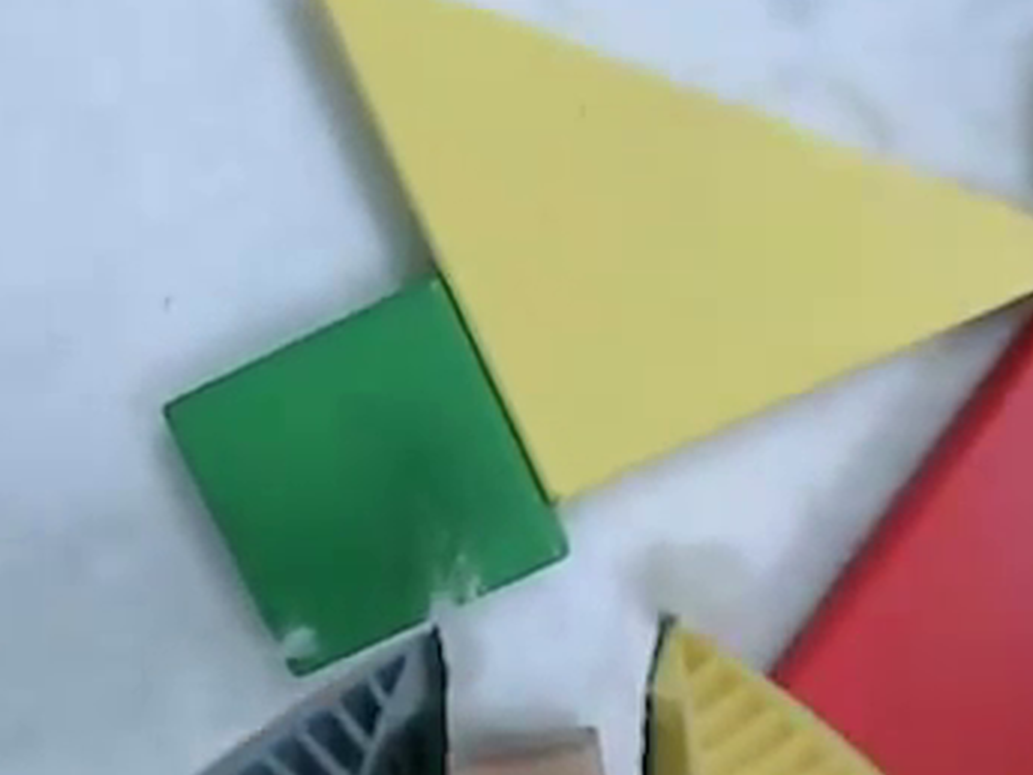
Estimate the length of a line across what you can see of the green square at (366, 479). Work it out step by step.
Actual size ≈ 3.6 cm
Edge pixels: (226, 548), (507, 411)
Size in the image = √((507 − 226)² + (548 − 411)²) = 313 px
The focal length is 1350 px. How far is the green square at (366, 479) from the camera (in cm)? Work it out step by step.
Depth = focal length × actual size / size in the image = 1350 × 3.6 / 313 = 15.5 cm
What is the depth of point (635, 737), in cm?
16.6
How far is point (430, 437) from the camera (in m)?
0.156
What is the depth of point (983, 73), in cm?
15.8
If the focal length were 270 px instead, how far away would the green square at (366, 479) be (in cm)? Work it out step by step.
Depth = focal length × actual size / size in the image = 270 × 3.6 / 313 = 3.1 cm
